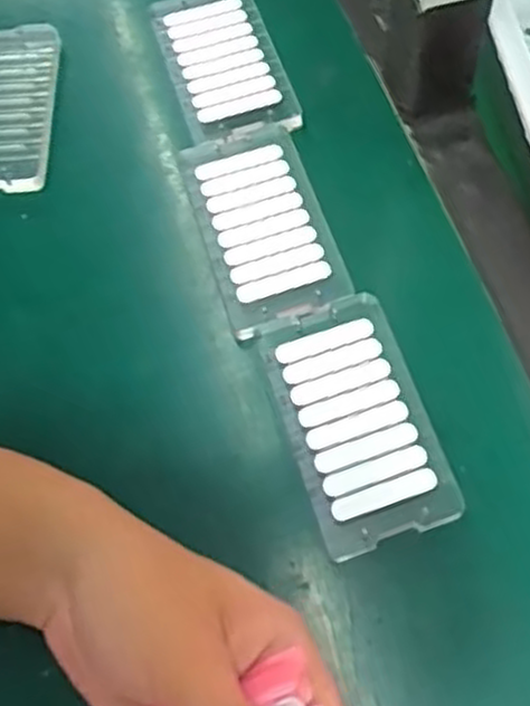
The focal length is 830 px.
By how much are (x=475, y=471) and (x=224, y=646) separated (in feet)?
0.522

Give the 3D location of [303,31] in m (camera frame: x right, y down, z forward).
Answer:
(0.026, -0.211, 0.528)

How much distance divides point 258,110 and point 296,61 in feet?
0.191

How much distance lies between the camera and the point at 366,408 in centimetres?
41.1

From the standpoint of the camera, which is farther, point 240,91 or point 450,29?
point 240,91

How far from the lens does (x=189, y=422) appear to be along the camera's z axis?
0.425 meters

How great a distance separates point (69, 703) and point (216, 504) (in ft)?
0.340

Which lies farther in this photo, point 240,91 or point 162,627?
point 240,91

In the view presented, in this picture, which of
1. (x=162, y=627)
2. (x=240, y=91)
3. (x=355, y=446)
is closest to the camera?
(x=162, y=627)

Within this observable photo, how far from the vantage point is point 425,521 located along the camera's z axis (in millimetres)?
389

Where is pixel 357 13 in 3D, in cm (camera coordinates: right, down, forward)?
(6.1, -22.3, 52.6)

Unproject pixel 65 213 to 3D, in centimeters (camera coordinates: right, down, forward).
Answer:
(-11.5, -8.1, 48.4)

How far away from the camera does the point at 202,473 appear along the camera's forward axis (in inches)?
16.41

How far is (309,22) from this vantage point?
52.8cm

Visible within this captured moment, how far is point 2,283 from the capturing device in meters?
0.460

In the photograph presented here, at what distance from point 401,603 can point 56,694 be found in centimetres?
15.6

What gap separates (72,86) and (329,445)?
293mm

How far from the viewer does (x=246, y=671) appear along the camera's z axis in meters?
0.311

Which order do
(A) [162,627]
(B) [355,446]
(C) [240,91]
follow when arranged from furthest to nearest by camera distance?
(C) [240,91]
(B) [355,446]
(A) [162,627]

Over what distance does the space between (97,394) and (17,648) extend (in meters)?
0.121

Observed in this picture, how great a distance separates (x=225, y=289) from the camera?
1.462 ft

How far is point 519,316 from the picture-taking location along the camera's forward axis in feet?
1.441
